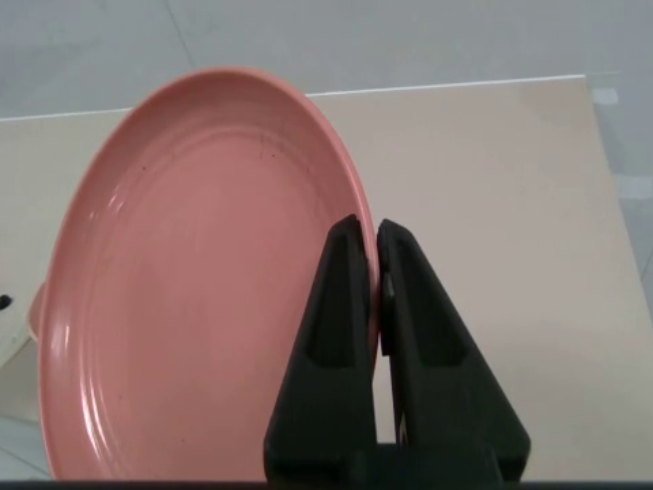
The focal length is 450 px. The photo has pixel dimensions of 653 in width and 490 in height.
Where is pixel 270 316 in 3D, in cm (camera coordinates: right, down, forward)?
(-1.9, 2.5, 15.2)

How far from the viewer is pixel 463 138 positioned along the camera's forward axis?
1.785 feet

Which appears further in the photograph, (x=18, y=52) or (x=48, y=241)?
(x=18, y=52)

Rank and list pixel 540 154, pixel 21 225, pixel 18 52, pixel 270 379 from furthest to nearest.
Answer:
1. pixel 18 52
2. pixel 21 225
3. pixel 540 154
4. pixel 270 379

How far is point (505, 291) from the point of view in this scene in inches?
14.66

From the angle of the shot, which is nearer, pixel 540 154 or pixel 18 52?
pixel 540 154

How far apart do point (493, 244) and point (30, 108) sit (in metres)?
1.018

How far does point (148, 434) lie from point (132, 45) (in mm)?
795

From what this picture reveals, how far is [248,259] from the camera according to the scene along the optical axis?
0.161 meters

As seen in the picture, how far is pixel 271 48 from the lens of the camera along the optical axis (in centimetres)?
71.1

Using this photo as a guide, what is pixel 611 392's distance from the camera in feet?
0.966

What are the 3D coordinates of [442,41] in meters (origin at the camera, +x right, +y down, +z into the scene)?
(0.166, -0.290, 0.626)

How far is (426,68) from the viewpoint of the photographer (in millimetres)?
661

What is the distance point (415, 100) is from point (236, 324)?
0.557 meters

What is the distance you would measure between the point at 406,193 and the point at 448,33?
283 millimetres

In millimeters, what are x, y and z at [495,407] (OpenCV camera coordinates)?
(27, 26, 70)

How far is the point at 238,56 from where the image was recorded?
0.737 meters

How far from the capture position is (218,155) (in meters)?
0.173

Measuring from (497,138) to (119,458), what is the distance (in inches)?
19.78

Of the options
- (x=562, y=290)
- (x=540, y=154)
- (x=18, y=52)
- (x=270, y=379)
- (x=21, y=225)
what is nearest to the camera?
(x=270, y=379)

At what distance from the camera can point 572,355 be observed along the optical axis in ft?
1.047

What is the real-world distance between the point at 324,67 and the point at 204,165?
589 mm

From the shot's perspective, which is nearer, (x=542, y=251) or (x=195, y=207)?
(x=195, y=207)
